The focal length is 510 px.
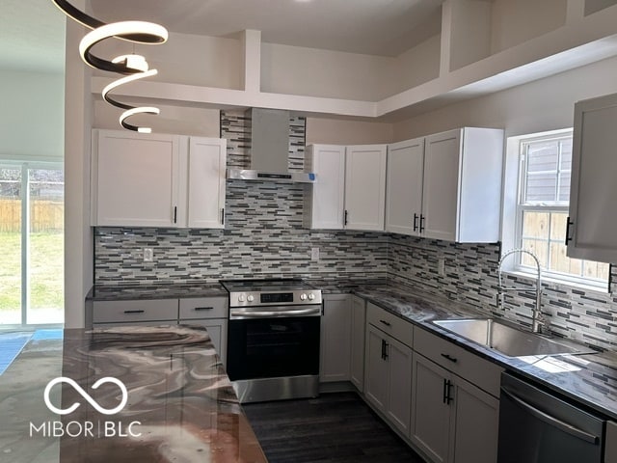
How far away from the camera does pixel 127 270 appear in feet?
14.4

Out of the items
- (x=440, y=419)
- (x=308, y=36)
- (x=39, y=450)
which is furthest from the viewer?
(x=308, y=36)

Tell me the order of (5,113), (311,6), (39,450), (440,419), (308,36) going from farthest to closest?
(5,113) → (308,36) → (311,6) → (440,419) → (39,450)

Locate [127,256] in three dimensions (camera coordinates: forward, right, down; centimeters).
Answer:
(437, -155, 21)

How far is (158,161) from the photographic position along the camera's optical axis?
4.11 metres

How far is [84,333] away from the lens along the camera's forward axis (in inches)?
99.8

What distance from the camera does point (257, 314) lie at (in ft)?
13.4

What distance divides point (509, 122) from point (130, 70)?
2.42 meters

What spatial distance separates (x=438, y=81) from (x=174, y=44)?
2256 millimetres

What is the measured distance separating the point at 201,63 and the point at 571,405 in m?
3.78

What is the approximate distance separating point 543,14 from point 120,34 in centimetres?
253

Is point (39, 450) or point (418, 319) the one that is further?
point (418, 319)

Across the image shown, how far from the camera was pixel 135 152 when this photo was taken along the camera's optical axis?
406cm

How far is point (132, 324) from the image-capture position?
152 inches

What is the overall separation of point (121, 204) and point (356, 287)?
6.85ft

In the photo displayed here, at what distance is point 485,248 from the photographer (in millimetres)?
3602

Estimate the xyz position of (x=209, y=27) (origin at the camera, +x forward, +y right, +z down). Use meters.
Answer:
(4.17, -0.81, -1.67)

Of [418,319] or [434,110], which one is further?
[434,110]

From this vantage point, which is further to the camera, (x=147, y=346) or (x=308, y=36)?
(x=308, y=36)

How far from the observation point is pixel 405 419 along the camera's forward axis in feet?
11.2

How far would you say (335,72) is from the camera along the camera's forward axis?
4.78 m

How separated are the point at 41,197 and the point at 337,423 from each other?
4.74m

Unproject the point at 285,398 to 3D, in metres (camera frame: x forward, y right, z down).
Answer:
(4.22, -0.19, 1.39)
